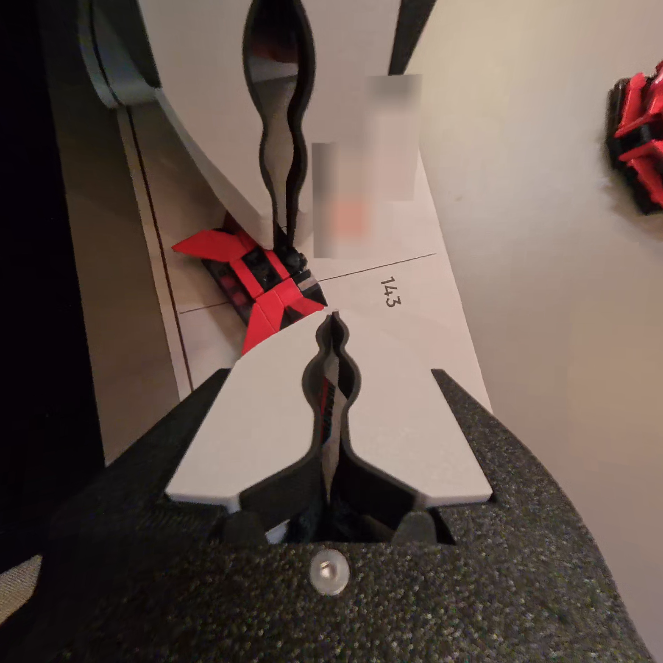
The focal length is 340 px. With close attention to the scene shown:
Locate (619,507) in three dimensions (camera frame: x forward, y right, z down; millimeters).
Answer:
(144, 124, 76)

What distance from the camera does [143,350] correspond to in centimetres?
14.5

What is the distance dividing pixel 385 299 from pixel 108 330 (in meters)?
0.119

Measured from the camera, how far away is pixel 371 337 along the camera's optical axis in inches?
4.29

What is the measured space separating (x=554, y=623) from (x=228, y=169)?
119mm

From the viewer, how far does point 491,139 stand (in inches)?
6.25

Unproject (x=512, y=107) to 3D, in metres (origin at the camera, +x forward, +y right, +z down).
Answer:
(0.160, 0.085, -0.104)

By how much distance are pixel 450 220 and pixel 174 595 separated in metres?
0.158

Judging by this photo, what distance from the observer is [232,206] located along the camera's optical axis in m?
0.113

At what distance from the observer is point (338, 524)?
0.136 m

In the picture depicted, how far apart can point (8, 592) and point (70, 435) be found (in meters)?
1.035

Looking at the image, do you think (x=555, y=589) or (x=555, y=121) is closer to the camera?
(x=555, y=589)

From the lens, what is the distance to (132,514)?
0.060m

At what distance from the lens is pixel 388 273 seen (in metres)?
0.151

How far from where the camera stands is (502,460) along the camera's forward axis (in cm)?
7.0

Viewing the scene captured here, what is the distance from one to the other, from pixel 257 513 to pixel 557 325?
0.148 metres

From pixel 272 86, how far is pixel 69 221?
107 millimetres

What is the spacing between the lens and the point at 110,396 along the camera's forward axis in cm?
14.2

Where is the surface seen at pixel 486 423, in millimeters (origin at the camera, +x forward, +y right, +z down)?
(79, 36, 21)
